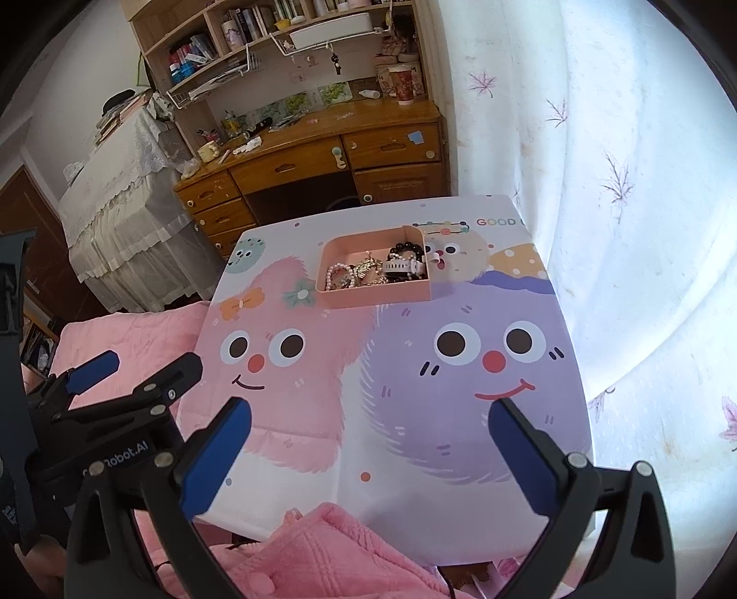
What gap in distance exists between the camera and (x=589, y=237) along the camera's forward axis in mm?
251

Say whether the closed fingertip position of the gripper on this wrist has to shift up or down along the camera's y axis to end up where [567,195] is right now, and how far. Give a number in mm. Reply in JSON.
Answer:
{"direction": "up", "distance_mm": 194}

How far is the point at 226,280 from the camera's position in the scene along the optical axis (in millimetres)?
579

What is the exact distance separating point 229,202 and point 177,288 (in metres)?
0.772

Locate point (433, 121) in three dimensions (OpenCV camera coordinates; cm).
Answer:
(20.9, -64.8, 75.4)

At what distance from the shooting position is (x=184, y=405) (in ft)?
1.379

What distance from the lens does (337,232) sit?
575 millimetres

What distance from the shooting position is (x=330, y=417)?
364mm

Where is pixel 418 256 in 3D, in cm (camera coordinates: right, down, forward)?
(8.2, -10.4, 47.3)

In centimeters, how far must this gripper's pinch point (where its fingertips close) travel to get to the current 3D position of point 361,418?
24.6

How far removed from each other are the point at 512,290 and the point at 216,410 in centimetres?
52.4

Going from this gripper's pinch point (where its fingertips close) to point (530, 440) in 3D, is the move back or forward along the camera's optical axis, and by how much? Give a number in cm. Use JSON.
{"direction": "back", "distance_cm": 5.3}

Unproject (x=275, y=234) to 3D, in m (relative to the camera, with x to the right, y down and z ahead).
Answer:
(-0.225, -0.197, 0.626)

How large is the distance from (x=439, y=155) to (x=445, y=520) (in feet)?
3.367

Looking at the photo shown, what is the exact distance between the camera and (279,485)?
0.321 metres

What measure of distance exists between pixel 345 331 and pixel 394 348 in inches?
3.35

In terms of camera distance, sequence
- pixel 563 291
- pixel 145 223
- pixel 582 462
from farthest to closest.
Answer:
pixel 145 223 → pixel 563 291 → pixel 582 462

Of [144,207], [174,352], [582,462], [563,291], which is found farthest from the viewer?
[144,207]

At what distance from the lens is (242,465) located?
1.134 ft

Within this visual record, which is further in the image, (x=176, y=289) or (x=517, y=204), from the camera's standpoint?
(x=176, y=289)

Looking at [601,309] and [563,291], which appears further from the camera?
[563,291]

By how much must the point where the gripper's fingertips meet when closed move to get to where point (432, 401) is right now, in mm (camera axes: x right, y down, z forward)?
(79, 72, 218)

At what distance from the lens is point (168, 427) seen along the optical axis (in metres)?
0.087

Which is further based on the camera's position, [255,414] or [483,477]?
[255,414]

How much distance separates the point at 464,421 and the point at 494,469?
76 millimetres

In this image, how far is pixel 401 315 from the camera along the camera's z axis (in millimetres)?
429

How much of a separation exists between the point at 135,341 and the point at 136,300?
1135 millimetres
